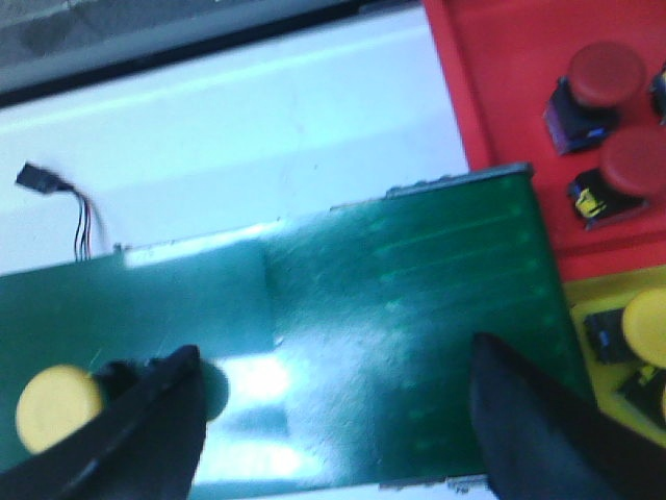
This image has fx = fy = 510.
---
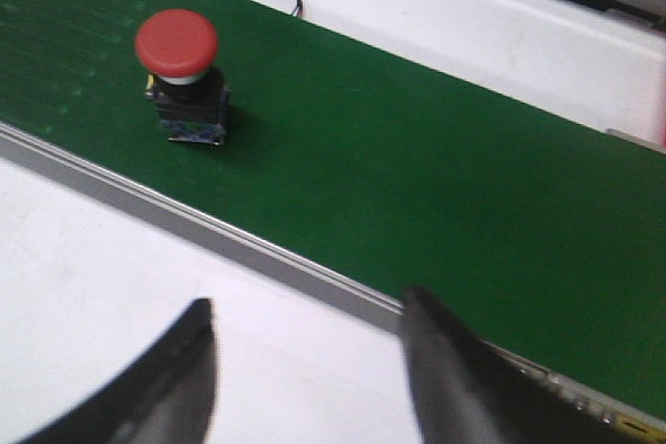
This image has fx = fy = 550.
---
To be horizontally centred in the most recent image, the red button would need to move right.
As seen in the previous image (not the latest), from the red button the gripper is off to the left.
